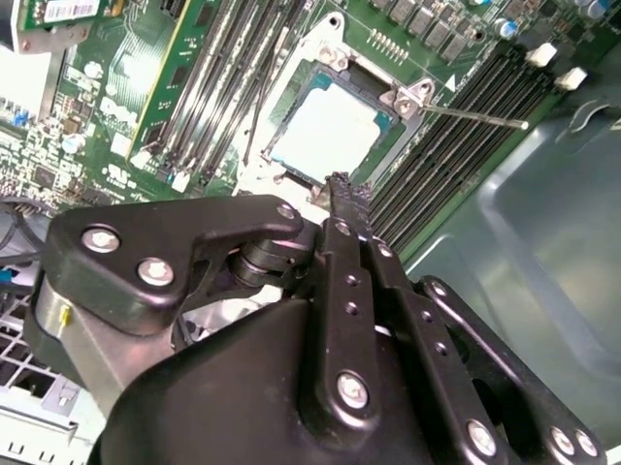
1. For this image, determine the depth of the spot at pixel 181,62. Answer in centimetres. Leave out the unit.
17.5
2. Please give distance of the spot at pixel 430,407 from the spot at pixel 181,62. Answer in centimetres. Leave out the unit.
17.1
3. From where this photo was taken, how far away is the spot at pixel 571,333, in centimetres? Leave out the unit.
14.0
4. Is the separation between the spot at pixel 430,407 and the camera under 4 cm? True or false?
False.
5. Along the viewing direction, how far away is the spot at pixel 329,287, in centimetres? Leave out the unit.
8.6
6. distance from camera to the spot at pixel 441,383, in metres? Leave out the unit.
0.073
